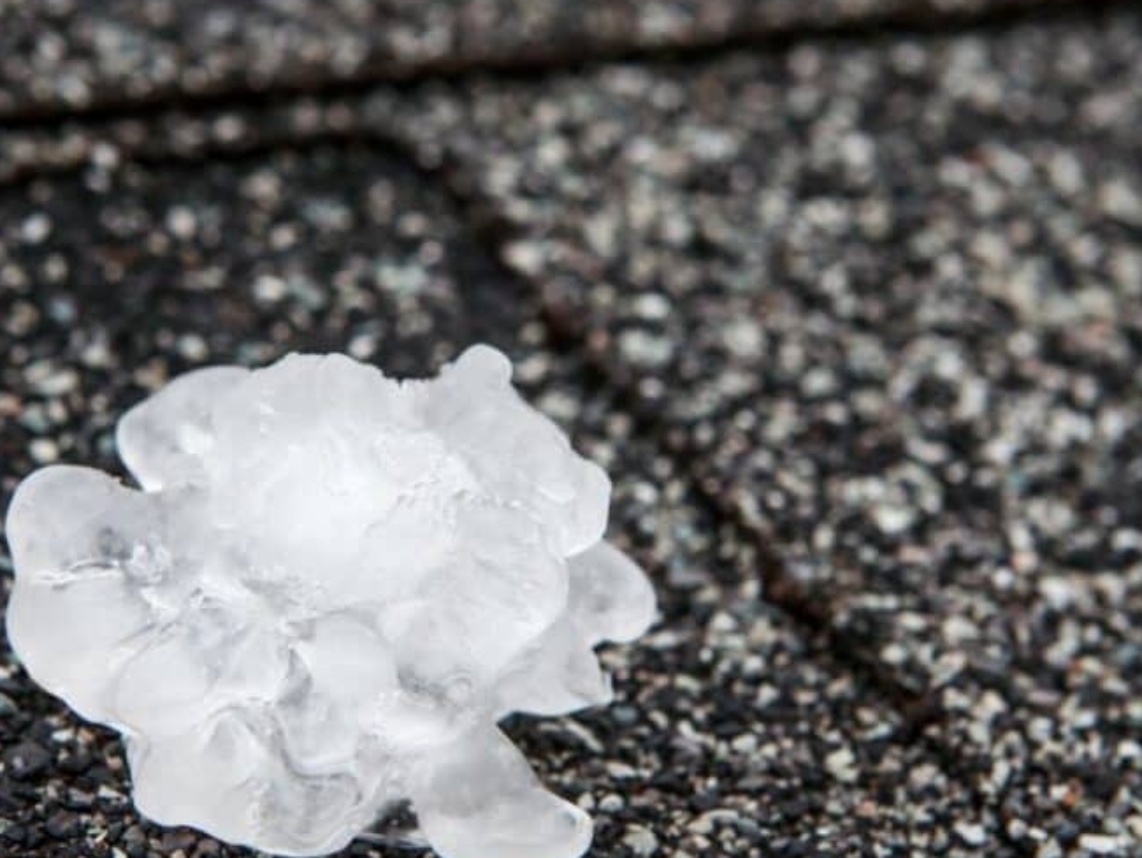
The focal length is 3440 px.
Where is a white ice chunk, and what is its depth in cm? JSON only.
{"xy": [332, 605], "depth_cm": 24.1}
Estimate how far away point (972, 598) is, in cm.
27.3
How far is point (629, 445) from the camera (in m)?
0.283
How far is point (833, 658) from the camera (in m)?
0.268
